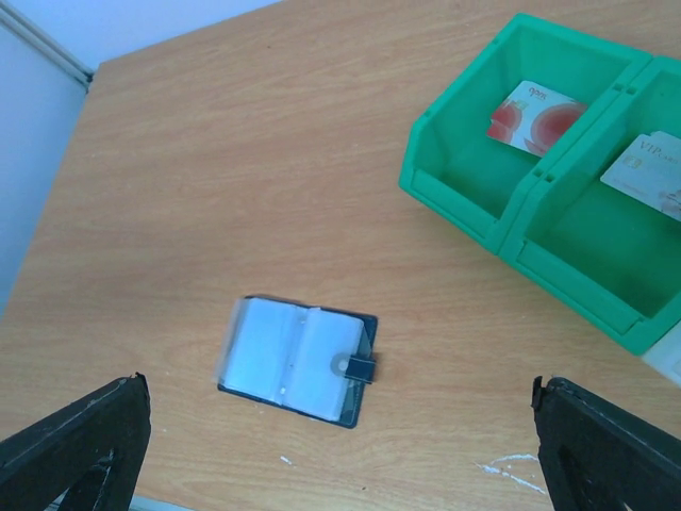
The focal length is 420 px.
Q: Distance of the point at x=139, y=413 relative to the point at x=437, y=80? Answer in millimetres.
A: 478
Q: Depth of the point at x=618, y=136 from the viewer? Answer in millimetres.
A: 331
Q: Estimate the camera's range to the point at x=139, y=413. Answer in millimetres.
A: 91
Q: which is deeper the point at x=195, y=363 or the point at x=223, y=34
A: point at x=223, y=34
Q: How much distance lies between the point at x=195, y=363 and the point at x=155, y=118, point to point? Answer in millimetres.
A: 421
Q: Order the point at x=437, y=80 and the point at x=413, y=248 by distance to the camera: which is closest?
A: point at x=413, y=248
